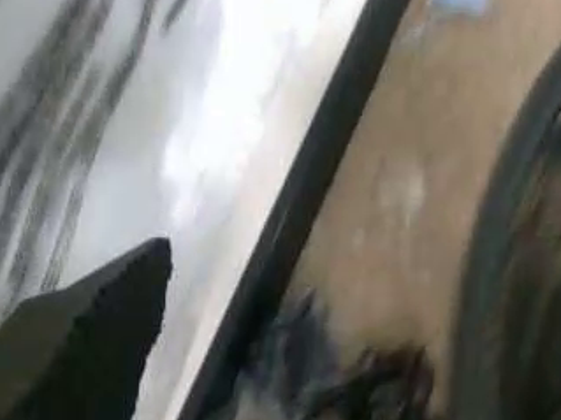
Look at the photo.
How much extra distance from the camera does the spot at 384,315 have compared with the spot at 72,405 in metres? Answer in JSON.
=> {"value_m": 0.306}
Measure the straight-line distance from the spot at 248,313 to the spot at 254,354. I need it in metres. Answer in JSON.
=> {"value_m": 0.023}
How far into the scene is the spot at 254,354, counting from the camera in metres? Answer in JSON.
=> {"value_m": 0.394}
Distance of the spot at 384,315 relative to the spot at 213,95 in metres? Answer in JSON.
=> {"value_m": 0.231}
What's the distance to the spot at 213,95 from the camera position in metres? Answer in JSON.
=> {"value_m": 0.206}
